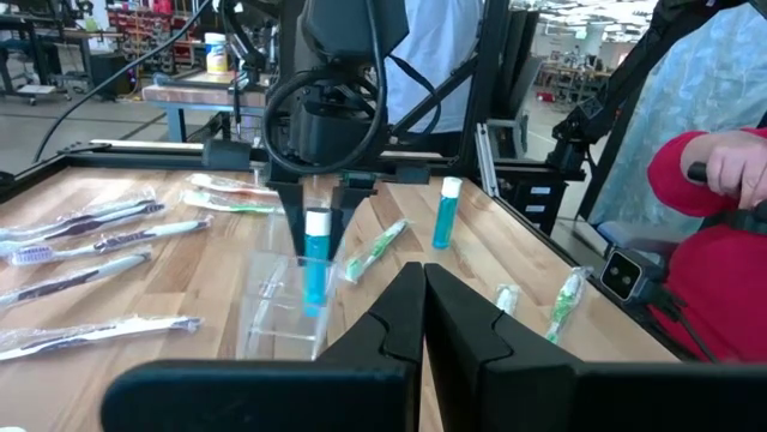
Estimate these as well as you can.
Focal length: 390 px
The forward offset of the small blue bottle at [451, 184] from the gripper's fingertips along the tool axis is 40.7 centimeters.
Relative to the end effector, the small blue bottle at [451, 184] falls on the right.
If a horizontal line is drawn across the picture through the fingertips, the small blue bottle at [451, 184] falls above it.
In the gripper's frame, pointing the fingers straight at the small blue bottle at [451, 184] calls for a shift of 7.5 centimeters right and 7.7 centimeters down.
